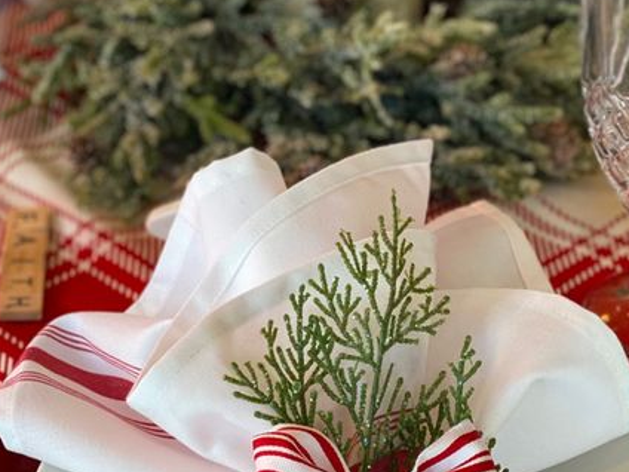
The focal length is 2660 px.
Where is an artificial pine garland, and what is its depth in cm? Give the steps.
Position in the image: (321, 61)
Edges: (36, 43), (574, 39)
Apparent size = √((574 - 36)² + (43 - 39)²) = 538 px
Real size ≈ 27.6 cm
Depth = focal length · real size / apparent size = 2660 · 27.6 / 538 = 136.5 cm
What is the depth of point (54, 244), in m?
1.305
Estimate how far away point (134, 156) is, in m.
1.319
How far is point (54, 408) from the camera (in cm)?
103.5
